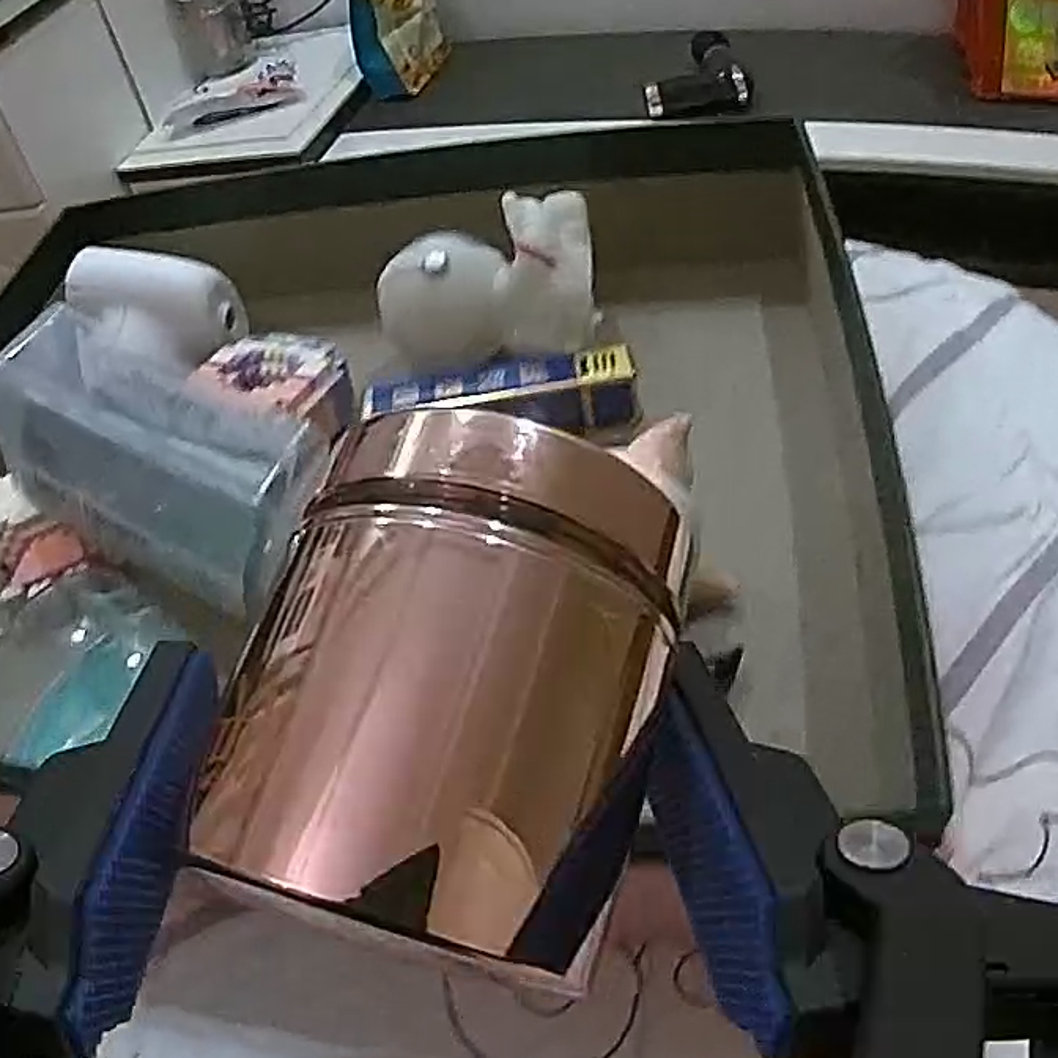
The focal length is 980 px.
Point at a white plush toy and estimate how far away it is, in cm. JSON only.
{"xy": [458, 306], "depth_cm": 28.4}
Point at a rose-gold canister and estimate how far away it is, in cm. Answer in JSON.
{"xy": [451, 668], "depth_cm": 9.0}
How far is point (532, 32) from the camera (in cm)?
133.1
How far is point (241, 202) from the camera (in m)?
0.348
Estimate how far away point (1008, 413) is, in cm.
24.6
